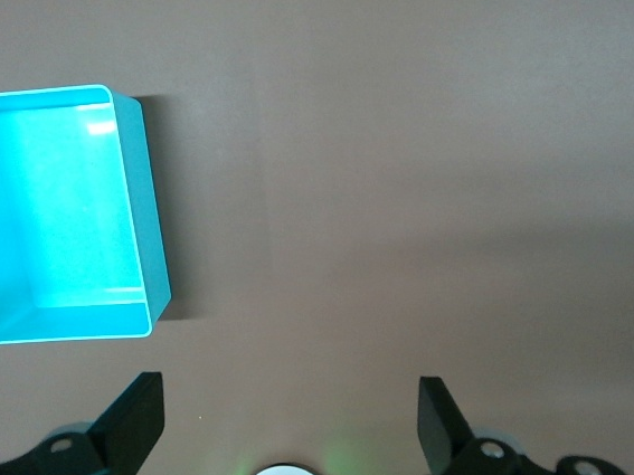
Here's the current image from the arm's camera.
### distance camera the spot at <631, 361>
Depth: 66.8 cm.

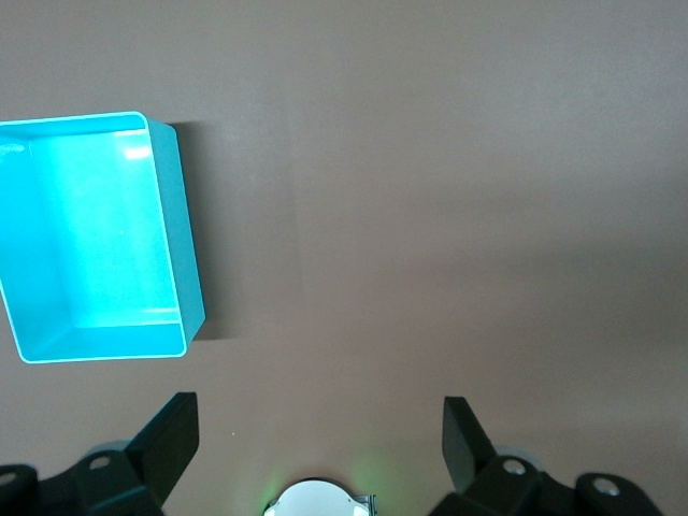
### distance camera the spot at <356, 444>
Depth: 71.3 cm.

